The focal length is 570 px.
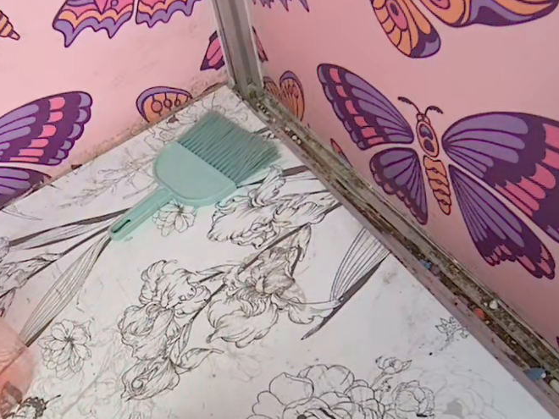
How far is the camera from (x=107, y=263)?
0.573 m

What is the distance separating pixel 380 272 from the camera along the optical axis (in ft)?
1.671

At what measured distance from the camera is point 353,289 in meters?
0.501

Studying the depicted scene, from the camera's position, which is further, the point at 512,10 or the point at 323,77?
the point at 323,77

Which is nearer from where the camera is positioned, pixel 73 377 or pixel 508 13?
pixel 508 13

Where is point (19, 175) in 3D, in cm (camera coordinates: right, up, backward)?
(-33.9, 4.2, -69.4)

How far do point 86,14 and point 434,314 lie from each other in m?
0.480

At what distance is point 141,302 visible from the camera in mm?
530

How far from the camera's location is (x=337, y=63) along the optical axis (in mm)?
575

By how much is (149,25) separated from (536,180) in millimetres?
470

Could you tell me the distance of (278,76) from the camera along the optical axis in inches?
28.42

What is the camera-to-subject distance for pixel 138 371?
480 millimetres

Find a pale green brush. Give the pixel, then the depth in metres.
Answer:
[202, 162], 0.636 metres

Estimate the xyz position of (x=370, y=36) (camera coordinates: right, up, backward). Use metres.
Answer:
(0.068, 0.131, -0.504)

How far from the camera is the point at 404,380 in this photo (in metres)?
0.441

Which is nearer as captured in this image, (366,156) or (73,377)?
(73,377)

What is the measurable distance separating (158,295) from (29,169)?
0.965ft

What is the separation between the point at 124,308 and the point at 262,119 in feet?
0.881
